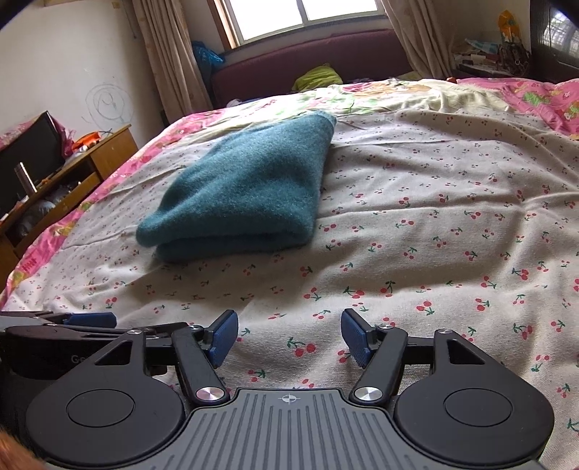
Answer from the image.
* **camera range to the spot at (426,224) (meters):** 0.237
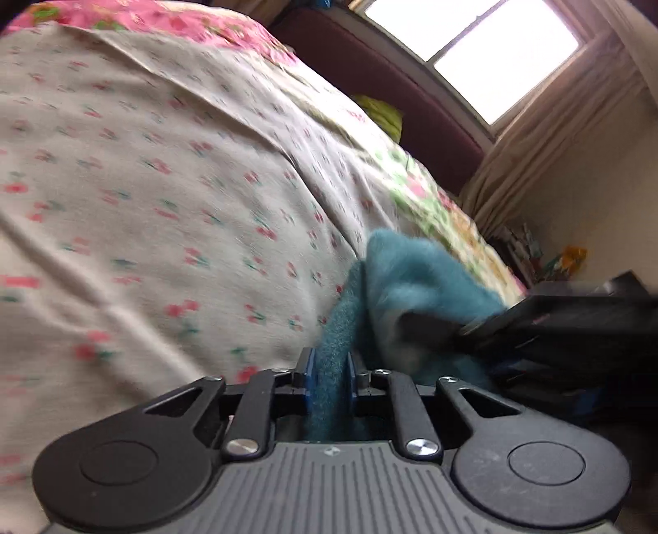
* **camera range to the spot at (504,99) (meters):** 1.658
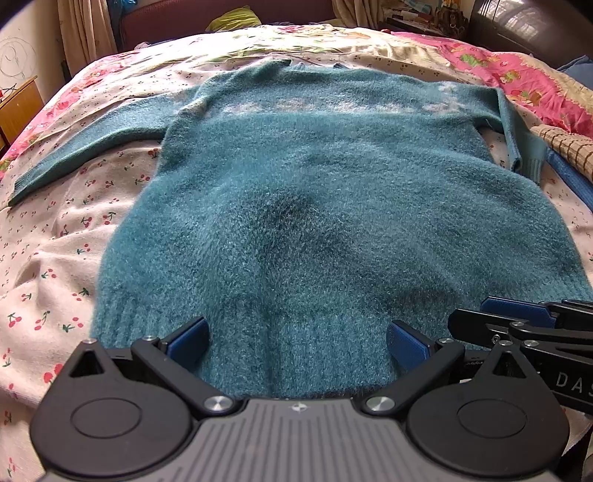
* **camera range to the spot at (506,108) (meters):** 0.312
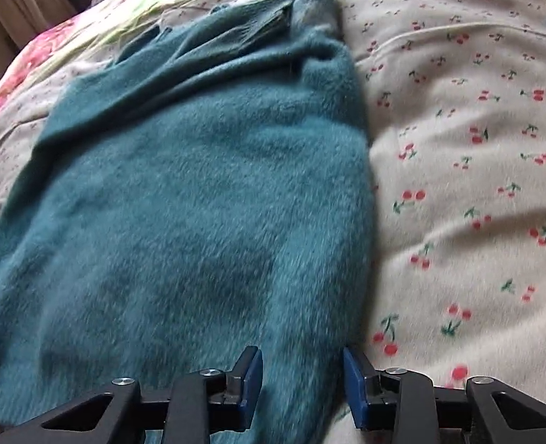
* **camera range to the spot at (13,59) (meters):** 2.029
